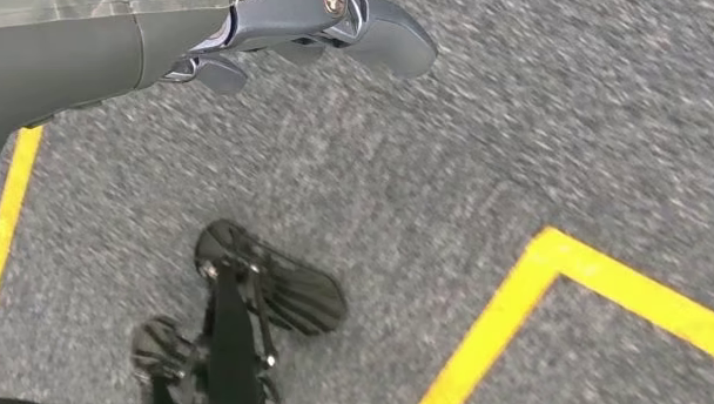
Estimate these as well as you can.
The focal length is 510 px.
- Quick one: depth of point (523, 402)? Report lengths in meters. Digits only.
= 0.439
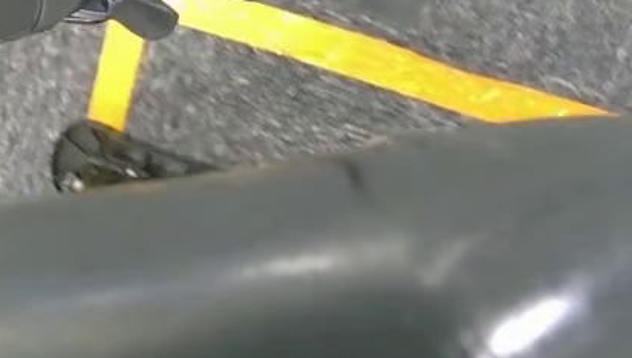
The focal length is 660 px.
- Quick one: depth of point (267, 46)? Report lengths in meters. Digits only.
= 0.424
